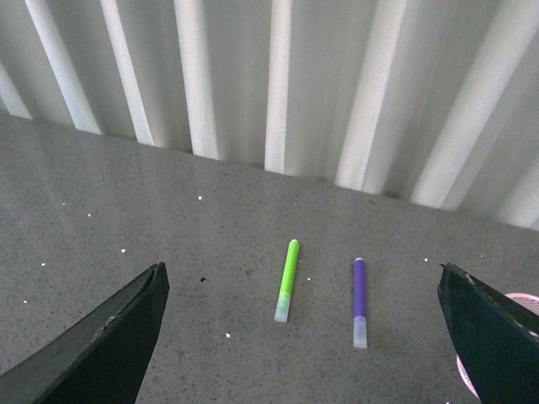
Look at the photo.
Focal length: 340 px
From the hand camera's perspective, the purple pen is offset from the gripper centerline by 25.2cm down.
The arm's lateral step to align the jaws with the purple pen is 11.0cm right.
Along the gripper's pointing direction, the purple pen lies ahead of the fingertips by 24.1cm.
